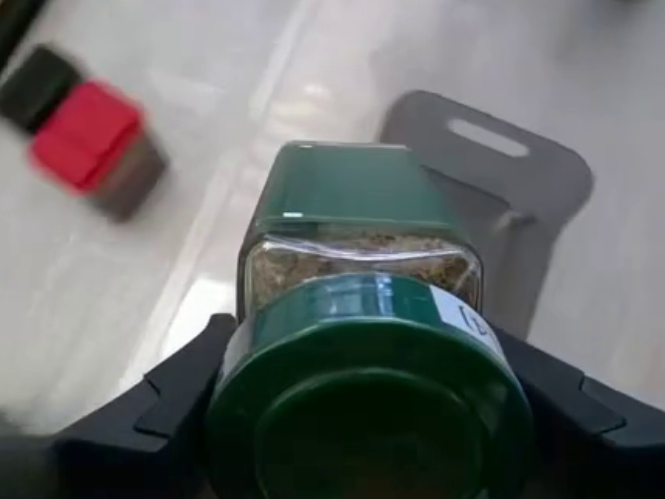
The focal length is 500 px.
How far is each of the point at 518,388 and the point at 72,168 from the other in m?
0.292

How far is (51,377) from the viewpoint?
0.337 m

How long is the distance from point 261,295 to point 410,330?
0.031m

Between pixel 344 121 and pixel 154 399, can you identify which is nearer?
pixel 154 399

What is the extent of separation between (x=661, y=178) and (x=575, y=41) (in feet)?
0.450

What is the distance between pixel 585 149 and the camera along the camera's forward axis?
0.425 meters

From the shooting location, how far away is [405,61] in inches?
16.61

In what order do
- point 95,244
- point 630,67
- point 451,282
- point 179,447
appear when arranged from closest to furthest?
point 179,447 → point 451,282 → point 95,244 → point 630,67

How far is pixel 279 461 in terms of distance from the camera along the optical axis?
64mm

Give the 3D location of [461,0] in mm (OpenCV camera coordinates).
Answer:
(110, -215, 441)

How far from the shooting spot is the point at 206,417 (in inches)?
2.57

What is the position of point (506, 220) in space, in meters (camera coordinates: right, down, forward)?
(0.134, -0.022, 0.401)

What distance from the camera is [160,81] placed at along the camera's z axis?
1.285ft

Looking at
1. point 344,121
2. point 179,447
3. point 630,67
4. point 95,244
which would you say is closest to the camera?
point 179,447

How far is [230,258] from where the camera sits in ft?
1.214

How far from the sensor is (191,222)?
1.221 feet

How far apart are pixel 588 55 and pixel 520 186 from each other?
0.164m

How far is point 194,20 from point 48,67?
148 millimetres

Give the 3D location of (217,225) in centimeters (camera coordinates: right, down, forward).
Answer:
(-8.7, -1.8, 37.4)

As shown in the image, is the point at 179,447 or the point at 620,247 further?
the point at 620,247

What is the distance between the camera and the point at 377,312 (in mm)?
62

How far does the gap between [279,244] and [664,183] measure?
1.466 ft

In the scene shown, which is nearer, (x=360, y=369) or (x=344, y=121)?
(x=360, y=369)
